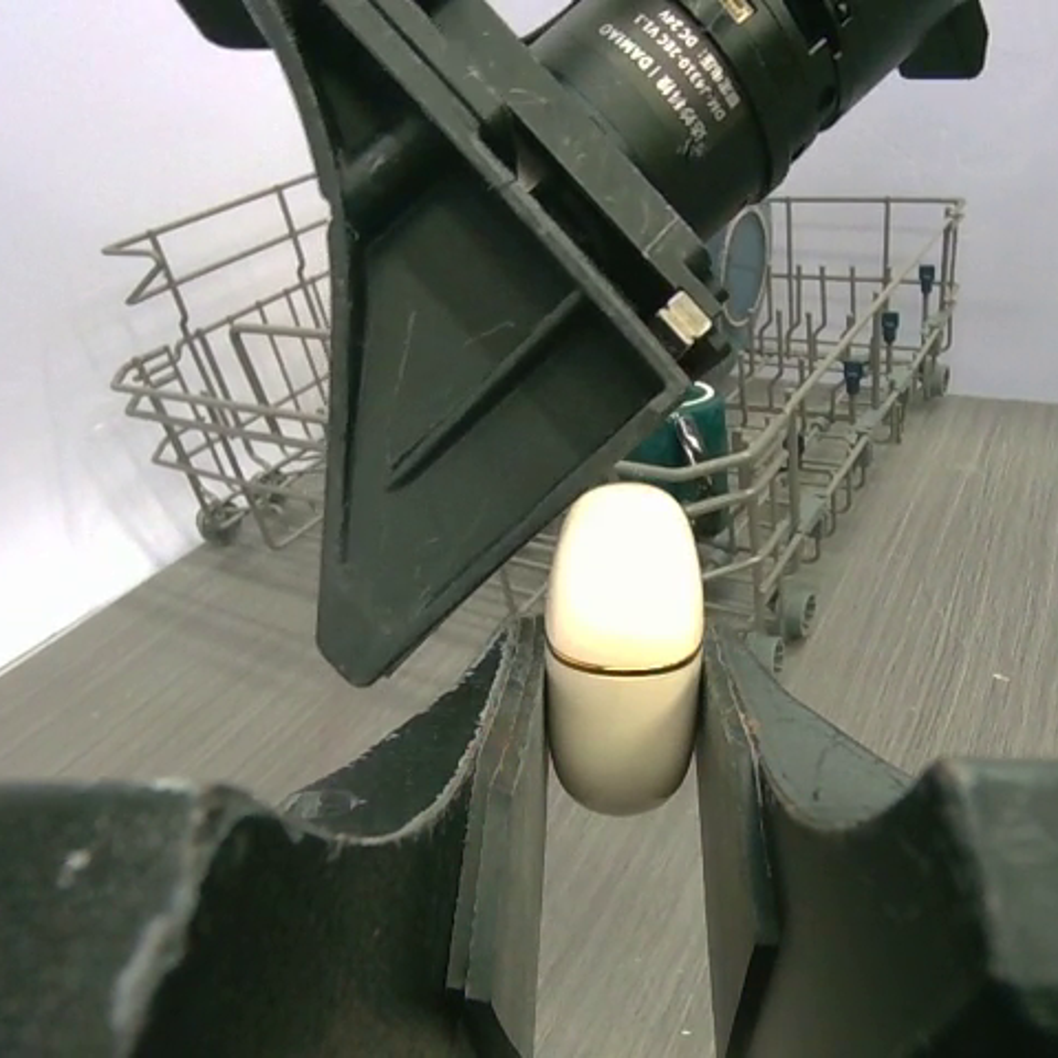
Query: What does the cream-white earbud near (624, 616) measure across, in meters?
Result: 0.021 m
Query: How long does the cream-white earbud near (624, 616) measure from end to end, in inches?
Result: 2.0 in
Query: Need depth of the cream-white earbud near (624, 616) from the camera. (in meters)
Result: 0.117 m
